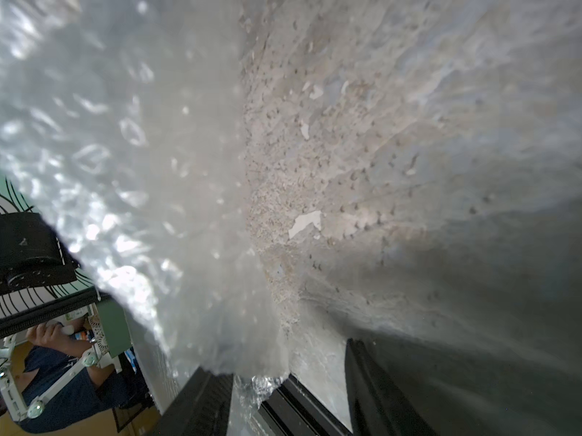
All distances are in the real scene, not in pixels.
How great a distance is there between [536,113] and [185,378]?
0.109 meters

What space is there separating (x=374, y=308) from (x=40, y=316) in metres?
0.790

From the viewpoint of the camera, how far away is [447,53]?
0.059 meters

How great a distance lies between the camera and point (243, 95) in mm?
112

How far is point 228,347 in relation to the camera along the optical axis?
0.088m

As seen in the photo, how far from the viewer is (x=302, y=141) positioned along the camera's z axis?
0.095 m

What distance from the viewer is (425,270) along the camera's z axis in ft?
0.238

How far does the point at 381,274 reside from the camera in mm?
82

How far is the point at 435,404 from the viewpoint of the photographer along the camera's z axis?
7.8 centimetres

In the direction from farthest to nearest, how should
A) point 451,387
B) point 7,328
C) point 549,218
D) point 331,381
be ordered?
1. point 7,328
2. point 331,381
3. point 451,387
4. point 549,218

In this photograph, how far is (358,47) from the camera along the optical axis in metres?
0.073

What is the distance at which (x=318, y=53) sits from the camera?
83 millimetres

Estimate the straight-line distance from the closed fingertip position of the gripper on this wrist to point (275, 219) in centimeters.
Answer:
5.3

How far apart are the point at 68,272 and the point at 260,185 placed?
35.6 cm

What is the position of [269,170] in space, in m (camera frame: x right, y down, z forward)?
(-0.010, -0.020, 0.111)

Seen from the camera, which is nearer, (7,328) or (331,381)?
(331,381)

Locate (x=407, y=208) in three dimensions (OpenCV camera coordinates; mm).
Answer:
(34, -3, 73)

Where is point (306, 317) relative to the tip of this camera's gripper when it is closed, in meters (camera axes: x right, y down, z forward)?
(0.010, -0.008, 0.017)

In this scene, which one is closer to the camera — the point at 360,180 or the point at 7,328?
the point at 360,180

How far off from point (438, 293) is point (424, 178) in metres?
0.030

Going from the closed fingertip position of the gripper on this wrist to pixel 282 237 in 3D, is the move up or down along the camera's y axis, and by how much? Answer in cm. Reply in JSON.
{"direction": "up", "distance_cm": 4.1}

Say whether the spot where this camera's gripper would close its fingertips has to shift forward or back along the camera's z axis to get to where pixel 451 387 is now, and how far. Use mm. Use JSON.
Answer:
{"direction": "back", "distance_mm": 22}

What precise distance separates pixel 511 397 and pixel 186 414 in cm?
8.2

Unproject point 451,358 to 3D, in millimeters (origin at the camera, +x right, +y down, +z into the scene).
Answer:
(46, 38, 72)

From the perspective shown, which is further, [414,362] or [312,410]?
[312,410]

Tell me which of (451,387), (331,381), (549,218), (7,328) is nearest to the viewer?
(549,218)
